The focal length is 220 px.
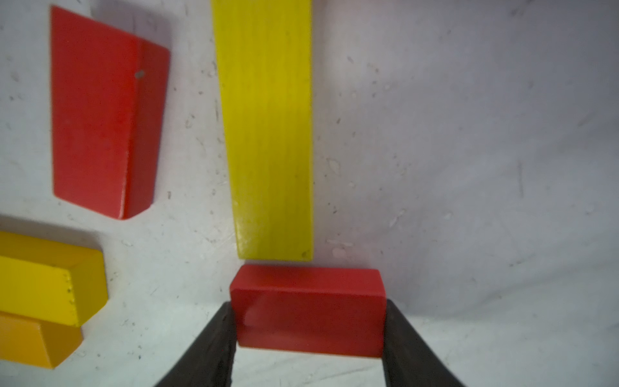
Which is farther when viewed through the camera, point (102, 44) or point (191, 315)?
point (191, 315)

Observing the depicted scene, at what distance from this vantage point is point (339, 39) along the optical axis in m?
0.074

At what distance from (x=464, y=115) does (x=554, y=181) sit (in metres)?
0.043

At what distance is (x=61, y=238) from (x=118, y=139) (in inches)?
2.79

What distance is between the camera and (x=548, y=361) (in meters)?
0.104

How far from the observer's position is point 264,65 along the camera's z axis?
0.213 feet

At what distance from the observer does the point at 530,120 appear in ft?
0.254

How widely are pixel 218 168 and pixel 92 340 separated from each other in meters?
0.123

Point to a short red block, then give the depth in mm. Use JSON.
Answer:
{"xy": [307, 314], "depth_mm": 86}

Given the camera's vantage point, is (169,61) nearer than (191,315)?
Yes

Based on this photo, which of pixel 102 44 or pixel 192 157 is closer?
pixel 102 44

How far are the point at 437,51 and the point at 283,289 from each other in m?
0.096

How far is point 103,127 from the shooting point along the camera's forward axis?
73 mm

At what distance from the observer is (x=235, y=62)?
6.5 cm

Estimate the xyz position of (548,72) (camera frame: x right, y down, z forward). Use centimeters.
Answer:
(8.2, -3.7, 7.3)

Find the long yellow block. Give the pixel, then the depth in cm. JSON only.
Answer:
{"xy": [268, 128], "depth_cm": 7.0}

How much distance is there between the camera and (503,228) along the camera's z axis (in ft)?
0.290

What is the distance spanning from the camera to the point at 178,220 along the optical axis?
9.7 cm

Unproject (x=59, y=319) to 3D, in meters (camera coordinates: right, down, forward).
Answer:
(-0.109, 0.054, 0.097)
